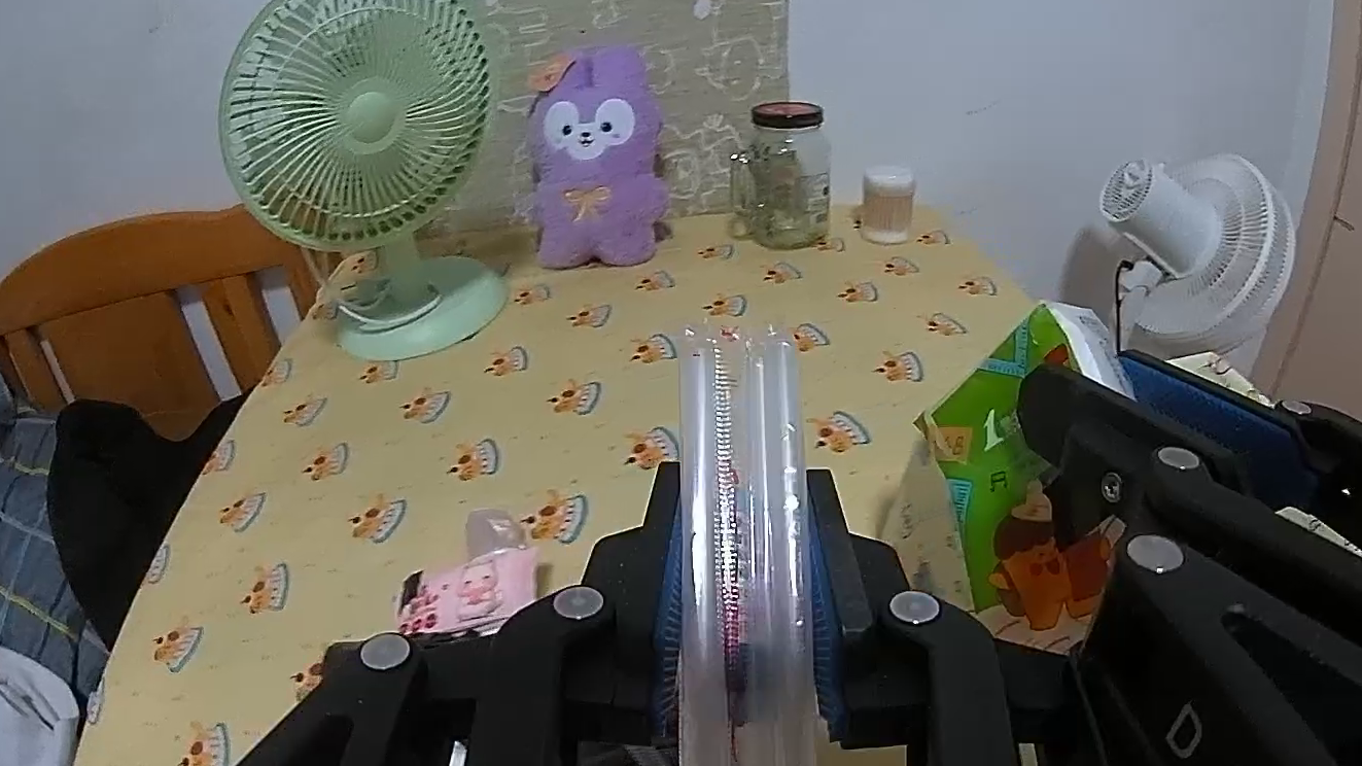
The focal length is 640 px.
Prompt: Across the image, toward the green desk fan, which way does the purple plush toy need to go? Left or right?
Response: left

Prompt: Does the purple plush toy measure more than 2 inches in width? Answer yes or no.
Response: yes

Prompt: Tell me: right or left, which way does the pink packet have to move to be centred across the width of the photo?
Response: right

Prompt: Using the green desk fan as the origin, is the pink packet up or down along the image's vertical axis?
Response: down

Prompt: Tell me whether the pink packet has to head closer to the camera or farther from the camera to reach the purple plush toy.
Response: farther

Prompt: On screen, is the purple plush toy positioned down or up compared with the pink packet?
Response: up

Prompt: So to get the green desk fan to the purple plush toy, are we moving it closer to the camera or farther from the camera?
Response: farther

